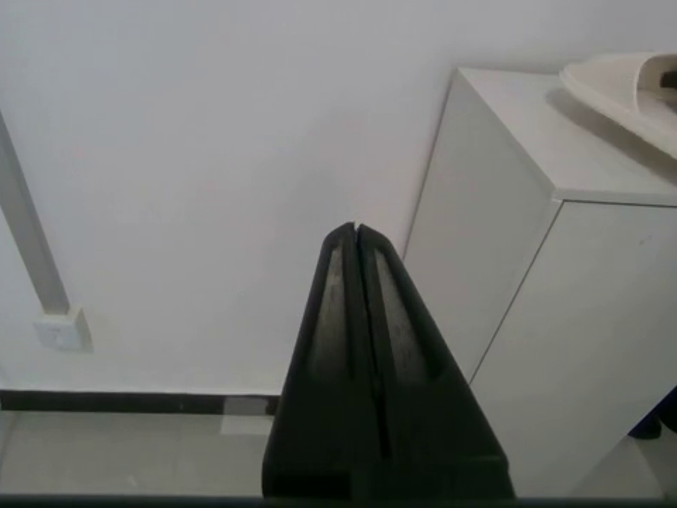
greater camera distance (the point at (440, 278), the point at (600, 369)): The point at (440, 278).
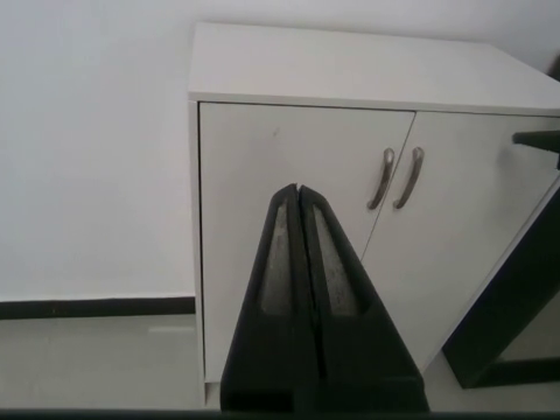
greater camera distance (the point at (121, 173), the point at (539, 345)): The point at (539, 345).
